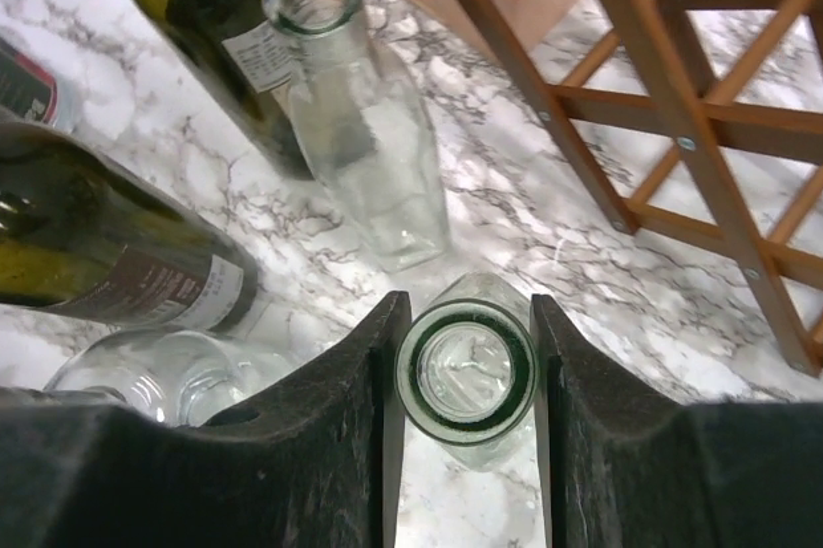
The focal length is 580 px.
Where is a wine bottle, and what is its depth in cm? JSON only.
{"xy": [60, 239], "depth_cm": 22.0}
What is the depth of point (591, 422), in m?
0.069
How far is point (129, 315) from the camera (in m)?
0.279
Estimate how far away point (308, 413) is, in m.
0.075
